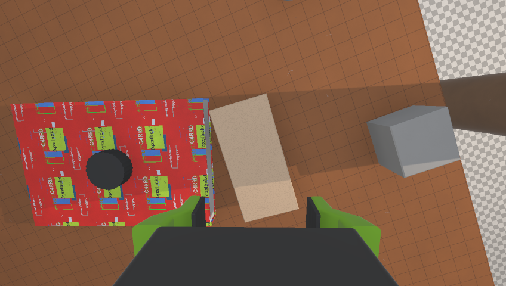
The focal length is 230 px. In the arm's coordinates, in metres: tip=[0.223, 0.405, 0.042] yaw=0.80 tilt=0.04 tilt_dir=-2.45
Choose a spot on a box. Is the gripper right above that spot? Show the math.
Box: pixel (254, 158)
Where the gripper would land: (259, 165)
Error right in the picture ≈ -0.006 m
Error up in the picture ≈ 0.009 m
Picture right, in the arm's axes = (cos(yaw), sin(yaw)) = (cos(0.80), sin(0.80)) = (0.697, 0.717)
Picture up, in the arm's axes = (-sin(yaw), cos(yaw)) = (-0.717, 0.697)
Move = error right × picture right + error up × picture up = -0.006 × (0.697, 0.717) + 0.009 × (-0.717, 0.697) = (-0.011, 0.002) m
New position = tip + move = (0.223, 0.405) + (-0.011, 0.002) = (0.212, 0.407) m
Length of the move = √((-0.011)² + 0.002²) = 0.011 m
Lined up (within 0.02 m)? 0.011 < 0.02, so yes
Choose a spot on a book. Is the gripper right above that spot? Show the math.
Book: pixel (130, 128)
Where the gripper would land: (259, 165)
Error right in the picture ≈ -0.163 m
Error up in the picture ≈ 0.039 m
Picture right, in the arm's axes = (cos(yaw), sin(yaw)) = (cos(0.80), sin(0.80)) = (0.697, 0.717)
Picture up, in the arm's axes = (-sin(yaw), cos(yaw)) = (-0.717, 0.697)
Move = error right × picture right + error up × picture up = -0.163 × (0.697, 0.717) + 0.039 × (-0.717, 0.697) = (-0.142, -0.090) m
New position = tip + move = (0.223, 0.405) + (-0.142, -0.090) = (0.081, 0.315) m
Length of the move = √((-0.142)² + (-0.090)²) = 0.168 m
Lined up (within 0.02 m)? 0.168 ≥ 0.02, so no
